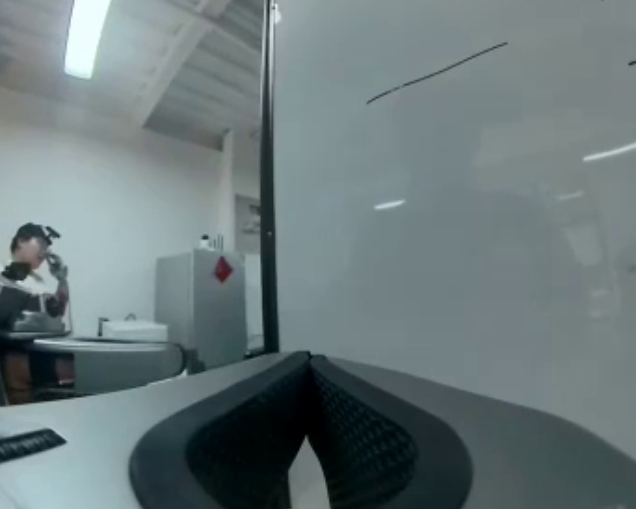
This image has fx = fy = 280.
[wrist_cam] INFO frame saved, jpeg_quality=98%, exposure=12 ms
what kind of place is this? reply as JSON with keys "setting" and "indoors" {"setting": "lab or workshop room", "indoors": true}
what depth is the whiteboard seen at 558,201 at around 5.7 inches
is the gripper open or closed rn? Closed, fingertips together
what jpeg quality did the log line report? The log reports a JPEG quality of 98%.
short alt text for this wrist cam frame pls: Gripper facing a whiteboard, person seated at left
